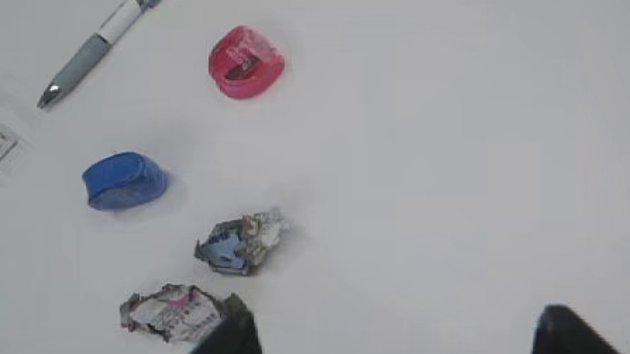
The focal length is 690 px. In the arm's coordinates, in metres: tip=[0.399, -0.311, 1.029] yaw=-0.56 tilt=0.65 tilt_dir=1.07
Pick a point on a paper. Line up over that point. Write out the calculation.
Paper: at (171, 312)
Where the gripper would land: (403, 335)
Offset right in the picture ≈ -0.120 m
Offset up in the picture ≈ 0.012 m
Picture right, in the arm's axes = (cos(yaw), sin(yaw)) = (cos(-0.56), sin(-0.56)) = (0.847, -0.531)
Picture up, in the arm's axes = (-sin(yaw), cos(yaw)) = (0.531, 0.847)
Move = offset right · picture right + offset up · picture up = -0.120 · (0.847, -0.531) + 0.012 · (0.531, 0.847) = (-0.095, 0.074) m
Goal = tip + move = (0.399, -0.311) + (-0.095, 0.074) = (0.304, -0.237) m
Distance to move = √((-0.095)² + 0.074²) = 0.120 m
Lined up to begin with (within 0.02 m)? 0.120 ≥ 0.02, so no
